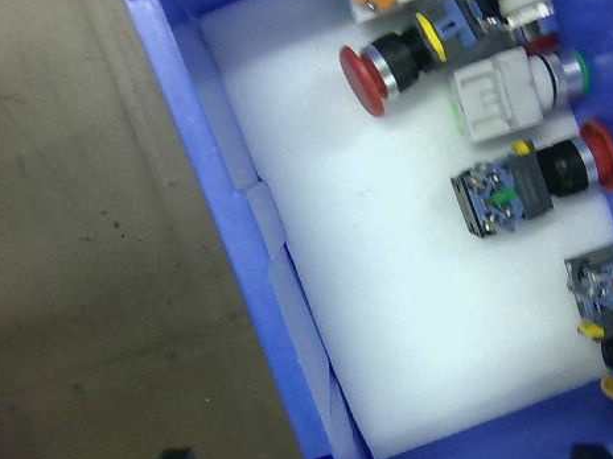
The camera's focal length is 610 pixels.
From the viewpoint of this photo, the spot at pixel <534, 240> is 33.0 cm away.
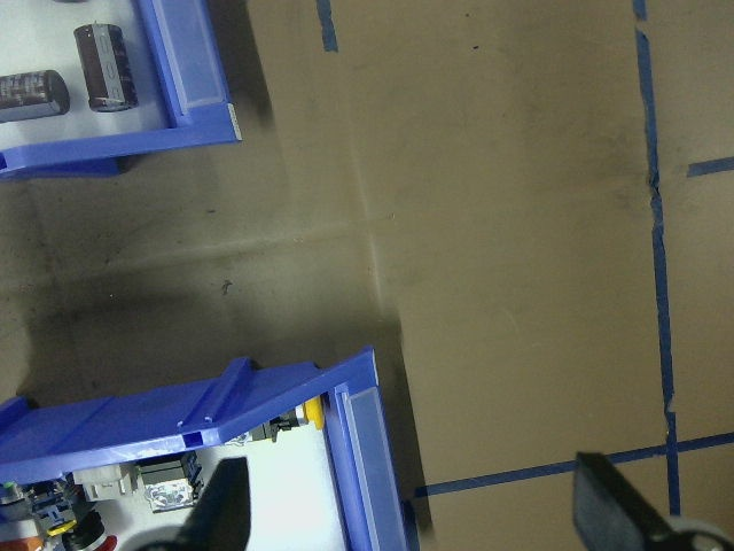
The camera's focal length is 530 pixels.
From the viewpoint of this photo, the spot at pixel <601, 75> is 40.6 cm away.
